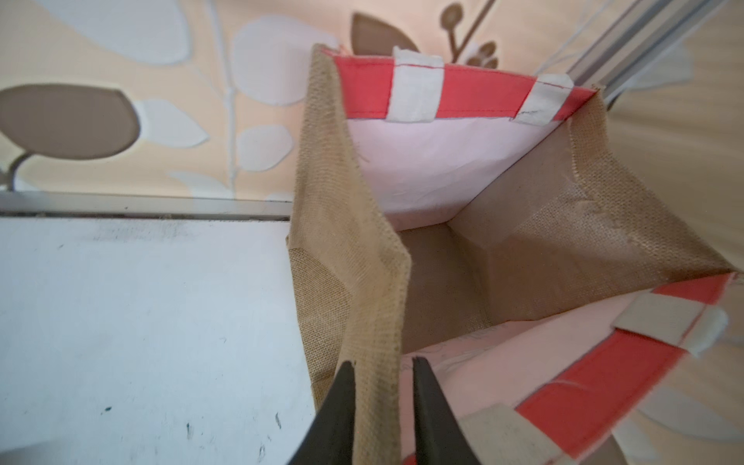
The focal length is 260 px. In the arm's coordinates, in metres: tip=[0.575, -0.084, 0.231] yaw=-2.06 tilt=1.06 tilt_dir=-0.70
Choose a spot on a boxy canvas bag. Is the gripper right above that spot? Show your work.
Boxy canvas bag: pixel (543, 225)
Going straight down, the gripper lands at: (379, 376)
Gap right in the image ≈ 0.195 m
Gap up in the image ≈ 0.136 m
Image right, in the arm's axes = (cos(yaw), sin(yaw)) = (cos(-2.06), sin(-2.06)) = (-0.470, -0.883)
Image up, in the arm's axes = (-sin(yaw), cos(yaw)) = (0.883, -0.470)
Move = gap right * image right + gap up * image up = 0.195 * (-0.470, -0.883) + 0.136 * (0.883, -0.470) = (0.028, -0.236) m
Target = tip + move = (0.575, -0.084) + (0.028, -0.236) = (0.603, -0.320) m
Distance to move = sqrt(0.028^2 + (-0.236)^2) = 0.238 m
Lined up (within 0.02 m)? 0.238 >= 0.02, so no
